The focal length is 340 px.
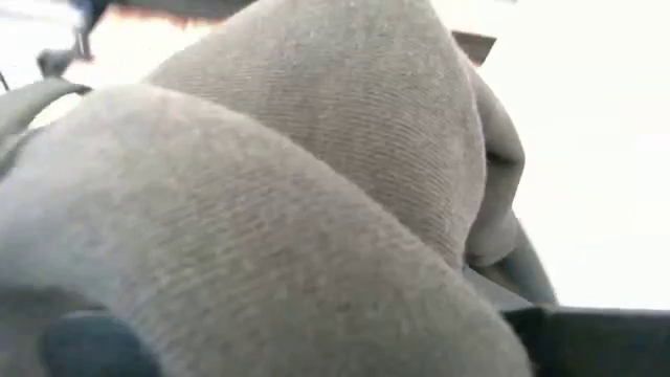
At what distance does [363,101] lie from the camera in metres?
0.081

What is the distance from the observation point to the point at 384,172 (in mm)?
79

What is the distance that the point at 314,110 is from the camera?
0.260 feet

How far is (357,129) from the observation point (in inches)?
3.13

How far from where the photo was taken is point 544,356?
0.126 feet

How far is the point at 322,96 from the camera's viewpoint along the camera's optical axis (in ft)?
0.264

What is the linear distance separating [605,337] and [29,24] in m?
0.545

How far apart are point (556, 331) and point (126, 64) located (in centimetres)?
44.8

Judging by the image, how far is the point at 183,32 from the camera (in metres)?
0.417

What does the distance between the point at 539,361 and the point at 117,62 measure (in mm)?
454

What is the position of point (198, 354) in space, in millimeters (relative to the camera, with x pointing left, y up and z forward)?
(15, -18, 37)

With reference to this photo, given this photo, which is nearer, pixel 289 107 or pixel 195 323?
pixel 195 323

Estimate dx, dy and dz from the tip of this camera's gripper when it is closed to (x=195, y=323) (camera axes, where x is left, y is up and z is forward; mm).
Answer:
(25, 5, -75)

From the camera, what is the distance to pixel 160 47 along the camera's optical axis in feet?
1.301

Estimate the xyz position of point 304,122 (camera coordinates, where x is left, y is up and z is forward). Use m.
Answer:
(0.007, 0.016, 0.078)

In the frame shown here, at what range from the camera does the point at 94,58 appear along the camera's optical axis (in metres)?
0.369

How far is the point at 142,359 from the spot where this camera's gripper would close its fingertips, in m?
0.079

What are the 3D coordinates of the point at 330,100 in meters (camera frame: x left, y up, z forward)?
(0.001, 0.021, 0.081)
